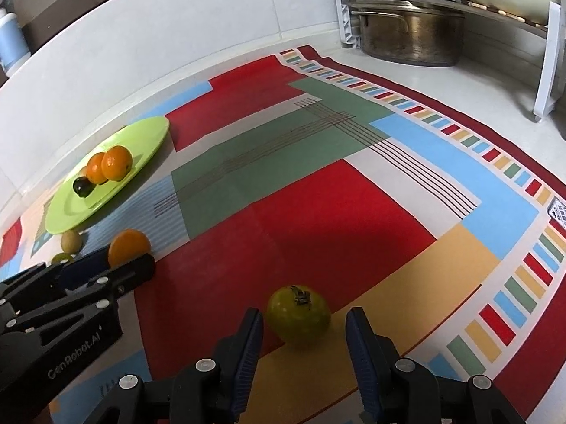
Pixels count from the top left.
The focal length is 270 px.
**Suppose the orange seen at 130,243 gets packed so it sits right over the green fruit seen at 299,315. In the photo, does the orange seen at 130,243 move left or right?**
right

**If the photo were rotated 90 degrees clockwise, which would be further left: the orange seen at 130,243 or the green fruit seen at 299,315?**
the green fruit

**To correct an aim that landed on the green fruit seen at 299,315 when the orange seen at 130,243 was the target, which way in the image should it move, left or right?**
left

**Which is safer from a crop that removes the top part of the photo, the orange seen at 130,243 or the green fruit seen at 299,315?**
the green fruit

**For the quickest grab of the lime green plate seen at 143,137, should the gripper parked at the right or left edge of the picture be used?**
left

